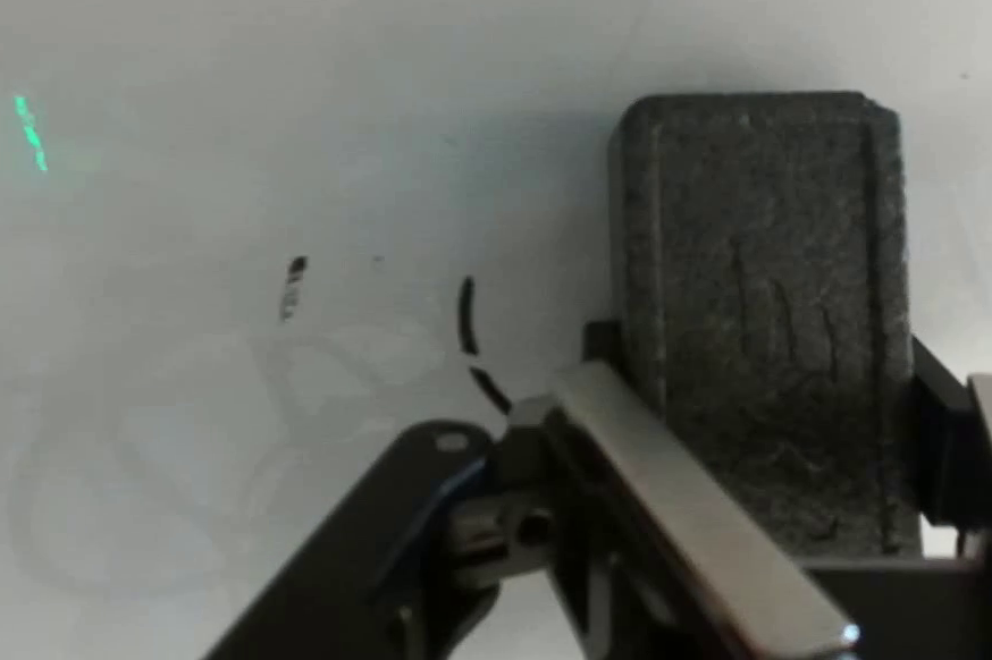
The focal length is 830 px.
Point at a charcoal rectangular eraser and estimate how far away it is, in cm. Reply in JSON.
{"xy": [757, 196], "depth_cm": 14.0}
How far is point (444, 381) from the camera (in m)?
0.17
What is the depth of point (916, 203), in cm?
17.3
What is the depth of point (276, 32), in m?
0.16
